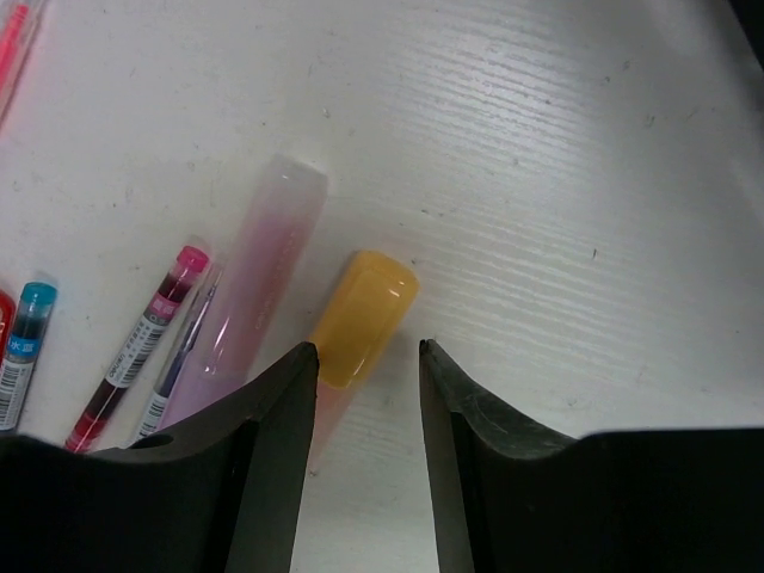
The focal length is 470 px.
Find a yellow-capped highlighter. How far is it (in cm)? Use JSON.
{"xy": [377, 289], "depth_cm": 15.1}
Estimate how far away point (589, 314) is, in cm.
16.1
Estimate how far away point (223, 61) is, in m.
0.151
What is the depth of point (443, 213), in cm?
15.7
